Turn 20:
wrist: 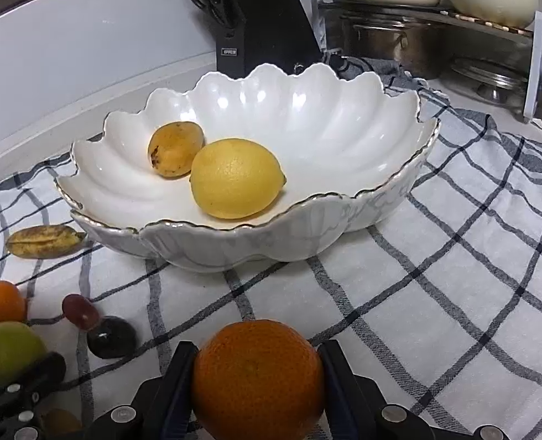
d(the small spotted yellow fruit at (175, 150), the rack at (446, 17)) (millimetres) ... 427
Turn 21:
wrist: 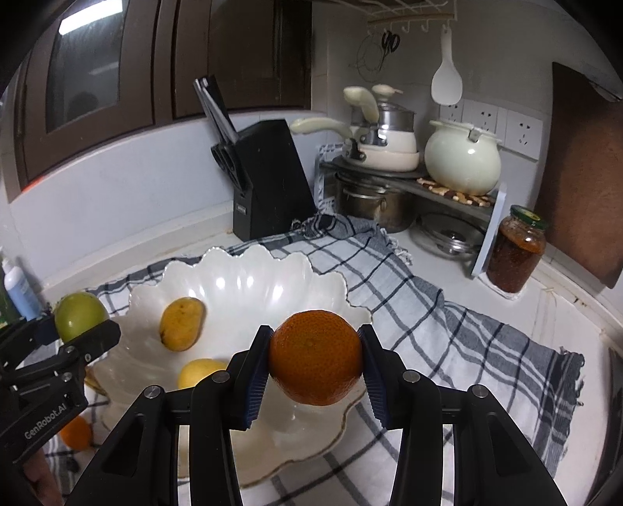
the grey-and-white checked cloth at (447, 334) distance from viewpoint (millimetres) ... 265
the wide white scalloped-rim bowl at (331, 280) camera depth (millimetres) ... 268
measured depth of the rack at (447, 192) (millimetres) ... 360
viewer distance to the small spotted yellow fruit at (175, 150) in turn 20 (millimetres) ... 281
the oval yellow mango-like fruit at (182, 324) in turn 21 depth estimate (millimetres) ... 238
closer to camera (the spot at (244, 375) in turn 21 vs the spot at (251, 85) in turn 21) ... spot at (244, 375) in turn 21
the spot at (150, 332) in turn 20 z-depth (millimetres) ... 182
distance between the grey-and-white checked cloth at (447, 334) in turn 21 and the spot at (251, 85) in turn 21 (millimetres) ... 628
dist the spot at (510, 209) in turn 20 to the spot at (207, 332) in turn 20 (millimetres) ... 253
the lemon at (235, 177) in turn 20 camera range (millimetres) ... 214
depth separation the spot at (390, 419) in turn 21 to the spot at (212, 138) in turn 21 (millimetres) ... 336
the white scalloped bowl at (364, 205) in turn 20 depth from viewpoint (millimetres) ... 163
